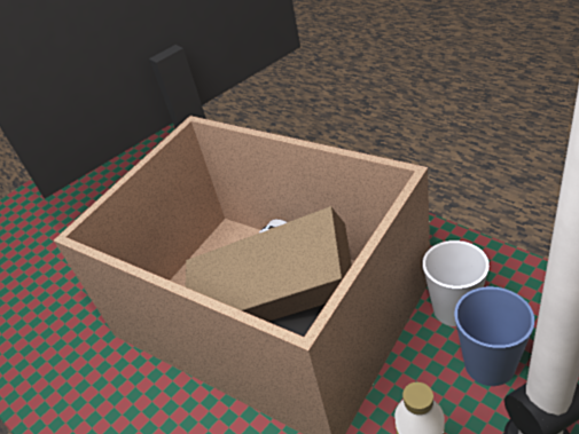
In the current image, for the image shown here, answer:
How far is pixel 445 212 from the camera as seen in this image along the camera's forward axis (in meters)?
2.089

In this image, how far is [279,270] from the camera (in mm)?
787

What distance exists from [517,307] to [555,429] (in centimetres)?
17.2

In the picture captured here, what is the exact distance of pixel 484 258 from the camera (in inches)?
30.92

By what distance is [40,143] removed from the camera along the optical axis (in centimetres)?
93.2

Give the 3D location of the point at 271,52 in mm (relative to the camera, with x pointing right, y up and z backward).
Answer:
(-36, 324, -1157)

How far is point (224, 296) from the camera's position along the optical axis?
0.810m

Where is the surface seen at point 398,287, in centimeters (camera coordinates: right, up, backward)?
(14.2, -9.3, -77.7)

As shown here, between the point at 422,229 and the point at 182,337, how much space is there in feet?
1.141

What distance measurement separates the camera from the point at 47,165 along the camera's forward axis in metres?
0.956

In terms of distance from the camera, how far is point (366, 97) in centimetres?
270.2

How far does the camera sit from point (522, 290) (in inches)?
33.79
